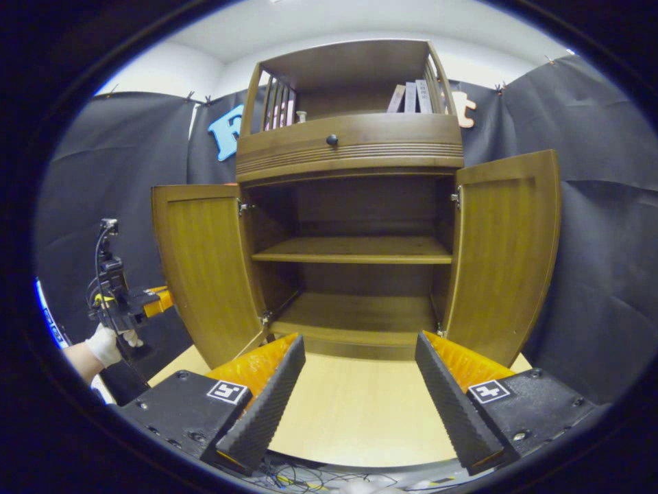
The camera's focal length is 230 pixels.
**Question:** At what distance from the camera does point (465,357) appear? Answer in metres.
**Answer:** 0.089

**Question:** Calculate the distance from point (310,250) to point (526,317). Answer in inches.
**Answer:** 20.8

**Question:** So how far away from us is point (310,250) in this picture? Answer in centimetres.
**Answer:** 60.6

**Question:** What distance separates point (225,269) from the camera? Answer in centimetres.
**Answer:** 49.4

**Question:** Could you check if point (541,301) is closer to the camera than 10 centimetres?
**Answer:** No.

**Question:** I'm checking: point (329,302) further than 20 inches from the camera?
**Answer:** Yes.

